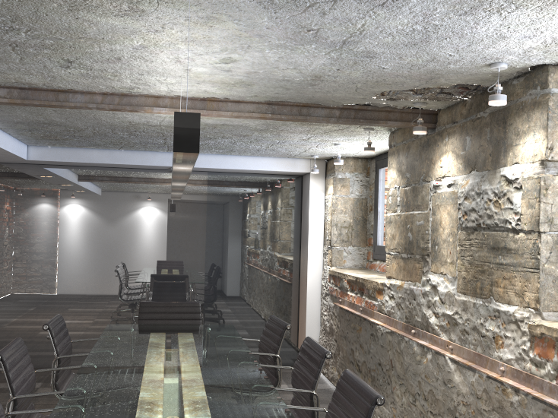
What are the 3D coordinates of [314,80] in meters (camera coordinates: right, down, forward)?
(0.17, -0.62, 3.27)

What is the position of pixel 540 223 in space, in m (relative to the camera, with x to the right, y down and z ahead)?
(1.10, 0.06, 2.80)

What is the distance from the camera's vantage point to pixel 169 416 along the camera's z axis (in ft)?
8.27

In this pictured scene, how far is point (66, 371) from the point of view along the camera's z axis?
14.0ft

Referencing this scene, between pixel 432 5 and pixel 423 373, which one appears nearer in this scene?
pixel 432 5

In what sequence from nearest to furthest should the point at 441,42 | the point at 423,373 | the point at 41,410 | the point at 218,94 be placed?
the point at 441,42, the point at 41,410, the point at 218,94, the point at 423,373

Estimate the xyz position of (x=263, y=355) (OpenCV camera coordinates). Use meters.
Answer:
(-0.10, 0.90, 4.12)

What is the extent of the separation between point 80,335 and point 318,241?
2.57 meters

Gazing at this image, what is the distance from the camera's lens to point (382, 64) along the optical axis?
2.91 meters

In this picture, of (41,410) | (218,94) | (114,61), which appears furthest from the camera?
(218,94)

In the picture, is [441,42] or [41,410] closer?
[441,42]

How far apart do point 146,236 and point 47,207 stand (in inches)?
39.5

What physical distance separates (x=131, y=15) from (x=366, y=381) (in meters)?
3.62

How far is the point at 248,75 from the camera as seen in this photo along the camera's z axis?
322 centimetres

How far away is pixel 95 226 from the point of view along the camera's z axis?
680 centimetres

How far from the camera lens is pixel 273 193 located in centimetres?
707

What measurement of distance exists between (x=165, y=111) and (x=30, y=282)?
3.69 m

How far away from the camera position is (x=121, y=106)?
3711mm

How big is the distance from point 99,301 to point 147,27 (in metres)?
4.76

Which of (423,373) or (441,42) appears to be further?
(423,373)

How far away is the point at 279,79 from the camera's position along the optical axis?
129 inches

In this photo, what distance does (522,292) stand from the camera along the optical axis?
115 inches

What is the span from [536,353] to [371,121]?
1.70 metres
